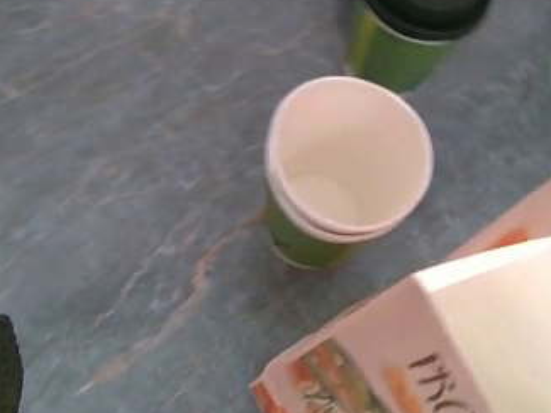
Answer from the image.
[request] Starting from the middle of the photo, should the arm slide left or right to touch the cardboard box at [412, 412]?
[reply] right
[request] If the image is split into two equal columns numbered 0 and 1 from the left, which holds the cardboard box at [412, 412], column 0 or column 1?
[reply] column 1
